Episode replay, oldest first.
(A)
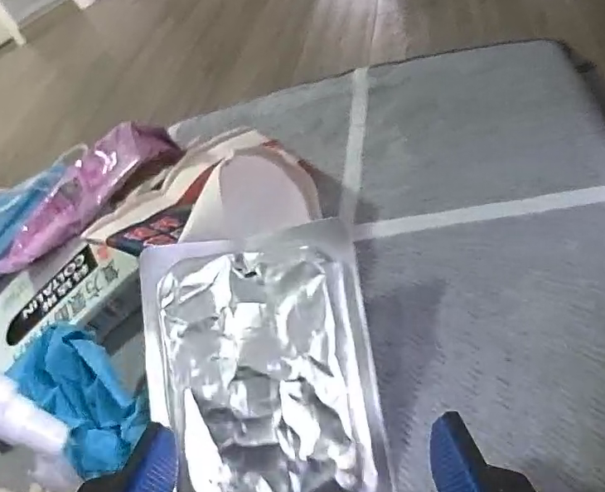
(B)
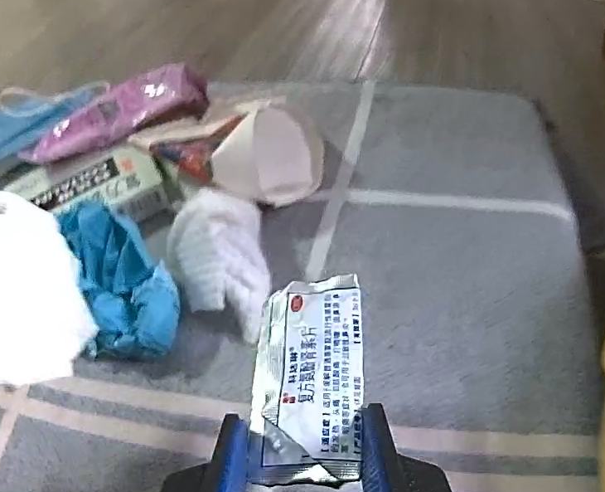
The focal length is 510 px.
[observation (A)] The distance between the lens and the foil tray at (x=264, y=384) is 6 inches.
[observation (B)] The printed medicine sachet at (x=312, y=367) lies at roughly 5 inches from the camera.
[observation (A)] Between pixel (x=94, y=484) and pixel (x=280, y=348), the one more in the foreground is pixel (x=94, y=484).
